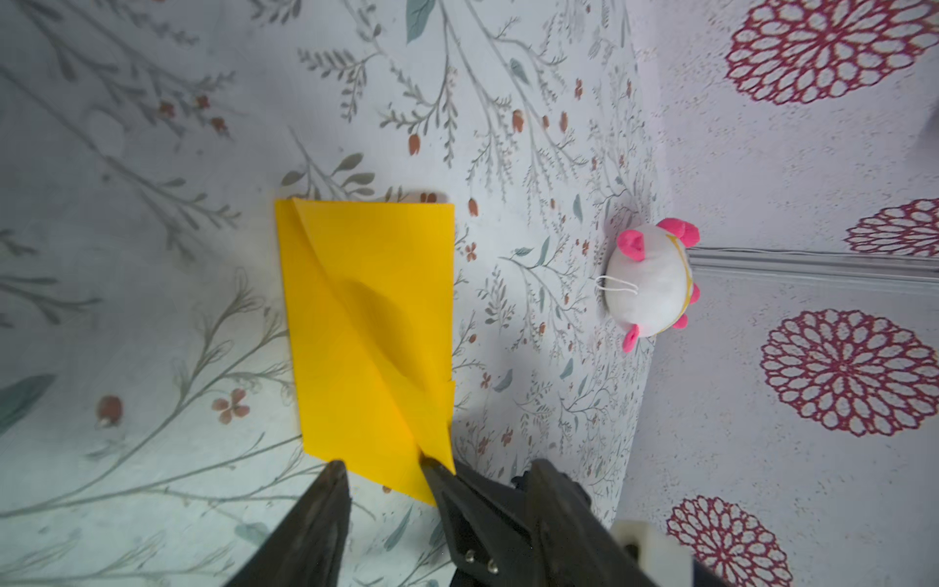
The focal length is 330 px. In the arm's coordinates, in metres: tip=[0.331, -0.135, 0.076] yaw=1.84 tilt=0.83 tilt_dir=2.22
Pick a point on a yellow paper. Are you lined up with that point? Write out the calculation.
Yellow paper: pixel (367, 258)
Where the gripper would land if lowered straight down: (318, 392)
Offset right in the picture ≈ 0.026 m
Offset up in the picture ≈ 0.053 m
Picture right, in the arm's axes = (cos(yaw), sin(yaw)) = (cos(1.84), sin(1.84)) = (-0.266, 0.964)
Picture up, in the arm's axes = (-sin(yaw), cos(yaw)) = (-0.964, -0.266)
Move = offset right × picture right + offset up × picture up = 0.026 × (-0.266, 0.964) + 0.053 × (-0.964, -0.266) = (-0.058, 0.011) m
Target = tip + move = (0.331, -0.135) + (-0.058, 0.011) = (0.273, -0.124) m
Length of the move = √((-0.058)² + 0.011²) = 0.059 m
Lined up (within 0.02 m)? 0.059 ≥ 0.02, so no
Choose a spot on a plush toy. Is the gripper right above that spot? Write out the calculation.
Plush toy: pixel (650, 290)
Where the gripper would land if lowered straight down: (318, 392)
Offset right in the picture ≈ 0.342 m
Offset up in the picture ≈ 0.003 m
Picture right, in the arm's axes = (cos(yaw), sin(yaw)) = (cos(1.84), sin(1.84)) = (-0.266, 0.964)
Picture up, in the arm's axes = (-sin(yaw), cos(yaw)) = (-0.964, -0.266)
Move = offset right × picture right + offset up × picture up = 0.342 × (-0.266, 0.964) + 0.003 × (-0.964, -0.266) = (-0.094, 0.329) m
Target = tip + move = (0.331, -0.135) + (-0.094, 0.329) = (0.237, 0.194) m
Length of the move = √((-0.094)² + 0.329²) = 0.342 m
Lined up (within 0.02 m)? 0.342 ≥ 0.02, so no
